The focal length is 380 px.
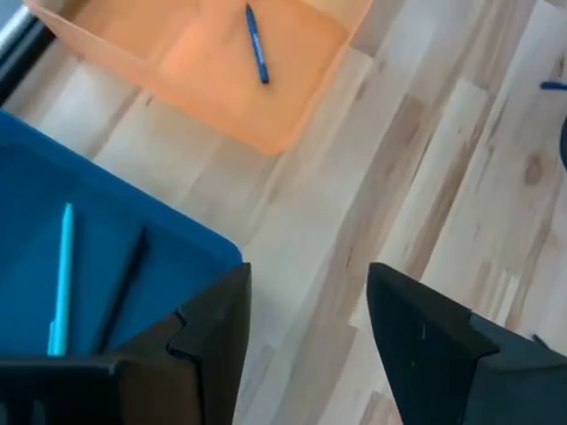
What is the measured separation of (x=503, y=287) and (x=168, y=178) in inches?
12.91

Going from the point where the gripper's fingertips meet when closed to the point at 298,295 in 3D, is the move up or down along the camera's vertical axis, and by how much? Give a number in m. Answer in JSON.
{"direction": "down", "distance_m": 0.053}

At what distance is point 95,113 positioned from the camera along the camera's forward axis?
35.0cm

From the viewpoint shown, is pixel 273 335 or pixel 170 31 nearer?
pixel 273 335

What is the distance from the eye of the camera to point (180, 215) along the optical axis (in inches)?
10.91

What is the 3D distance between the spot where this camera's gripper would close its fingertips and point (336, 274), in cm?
24.0

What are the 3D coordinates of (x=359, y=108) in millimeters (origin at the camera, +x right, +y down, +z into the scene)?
(76, -104, 382)

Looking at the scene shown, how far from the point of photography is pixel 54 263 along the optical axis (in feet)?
1.037

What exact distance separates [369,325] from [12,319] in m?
0.297

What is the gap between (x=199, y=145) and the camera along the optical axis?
355 mm

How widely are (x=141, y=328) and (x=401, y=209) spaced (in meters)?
0.255

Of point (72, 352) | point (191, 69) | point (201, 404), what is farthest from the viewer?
point (191, 69)

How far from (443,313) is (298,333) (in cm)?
26.9

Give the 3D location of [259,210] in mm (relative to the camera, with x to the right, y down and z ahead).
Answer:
(-22, -1, 348)

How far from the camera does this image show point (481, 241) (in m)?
0.366

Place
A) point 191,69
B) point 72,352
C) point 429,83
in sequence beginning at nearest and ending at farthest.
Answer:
1. point 72,352
2. point 191,69
3. point 429,83

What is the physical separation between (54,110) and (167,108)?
0.100 metres

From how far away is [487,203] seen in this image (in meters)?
0.376

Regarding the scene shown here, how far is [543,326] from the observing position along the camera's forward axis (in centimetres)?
35.5

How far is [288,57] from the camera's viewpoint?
385 mm

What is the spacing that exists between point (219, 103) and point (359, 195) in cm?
16.0

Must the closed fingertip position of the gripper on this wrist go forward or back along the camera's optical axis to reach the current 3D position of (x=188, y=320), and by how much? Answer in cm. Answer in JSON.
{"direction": "back", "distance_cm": 3.9}

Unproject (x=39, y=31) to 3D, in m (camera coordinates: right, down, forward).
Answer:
(-0.222, -0.165, 0.345)

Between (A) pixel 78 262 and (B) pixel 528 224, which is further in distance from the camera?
(B) pixel 528 224

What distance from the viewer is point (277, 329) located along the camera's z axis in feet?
1.075

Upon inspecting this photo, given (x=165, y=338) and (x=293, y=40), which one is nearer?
(x=165, y=338)

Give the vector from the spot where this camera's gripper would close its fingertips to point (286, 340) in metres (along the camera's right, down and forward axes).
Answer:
(-0.007, 0.090, 0.217)
